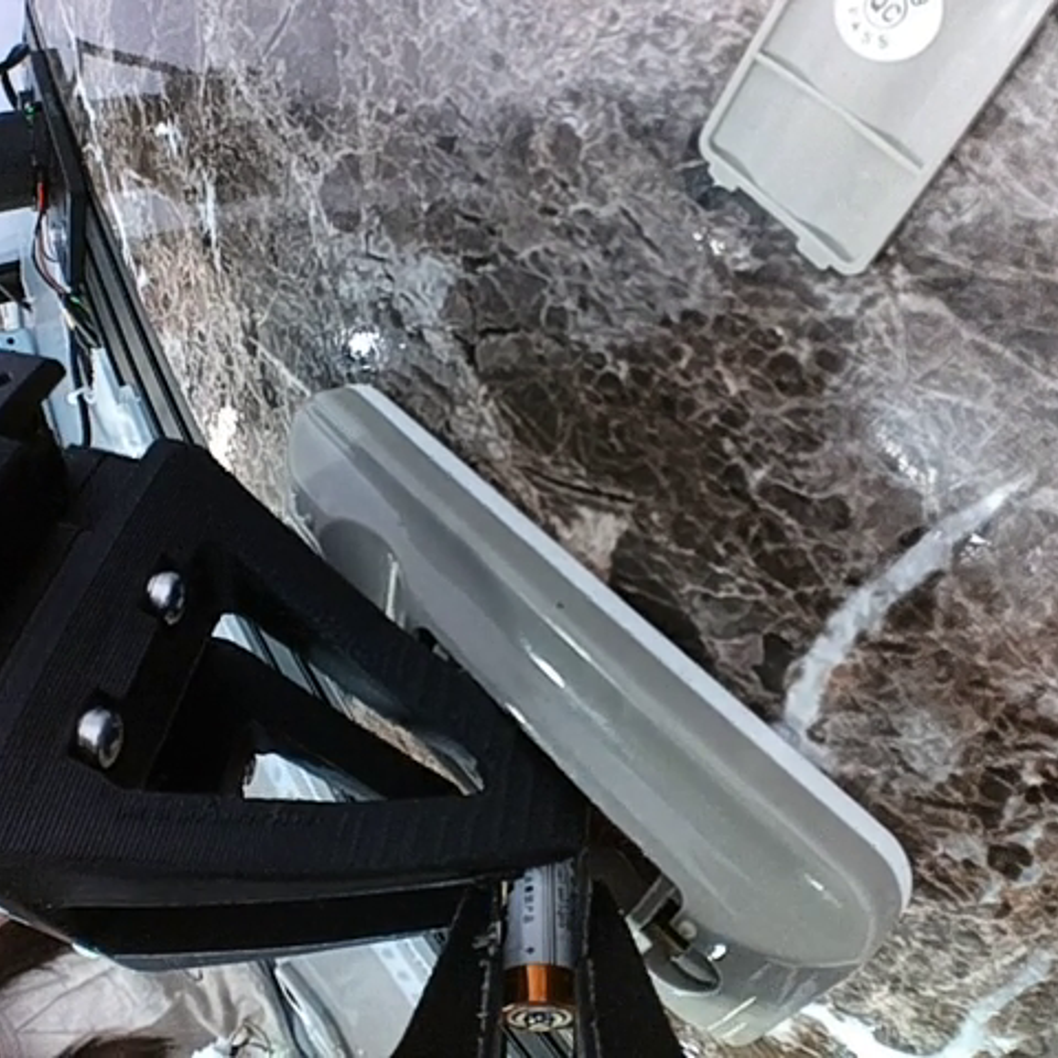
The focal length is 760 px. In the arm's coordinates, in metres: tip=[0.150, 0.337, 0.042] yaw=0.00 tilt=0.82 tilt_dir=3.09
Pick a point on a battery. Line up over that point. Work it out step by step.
Battery: pixel (543, 942)
Where the gripper would land: (537, 913)
Offset right in the image ≈ 0.006 m
Offset up in the image ≈ 0.004 m
Image right, in the arm's axes = (cos(yaw), sin(yaw)) = (cos(0.00), sin(0.00)) = (1.000, 0.000)
Image up, in the arm's axes = (-sin(yaw), cos(yaw)) = (0.000, 1.000)
Move = offset right × image right + offset up × image up = 0.006 × (1.000, 0.000) + 0.004 × (0.000, 1.000) = (0.006, 0.004) m
Goal = tip + move = (0.150, 0.337) + (0.006, 0.004) = (0.156, 0.341) m
Distance to move = √(0.006² + 0.004²) = 0.007 m
Lined up already (within 0.02 m)? 0.007 < 0.02, so yes
